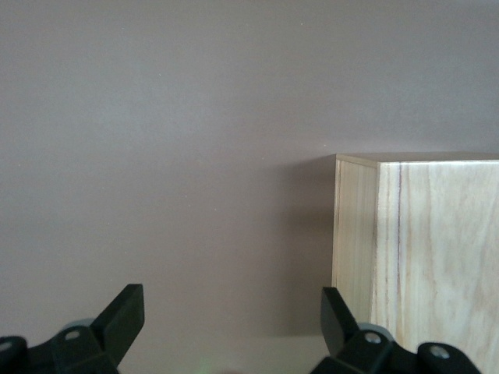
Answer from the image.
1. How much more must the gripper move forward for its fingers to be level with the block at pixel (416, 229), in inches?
Looking down the gripper's axis, the fingertips are behind the block at pixel (416, 229) by 10.2 in.
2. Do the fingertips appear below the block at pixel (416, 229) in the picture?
Yes.
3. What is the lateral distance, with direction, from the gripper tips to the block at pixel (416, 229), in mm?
The sideways correction needed to align the end effector with the block at pixel (416, 229) is 242 mm to the right.
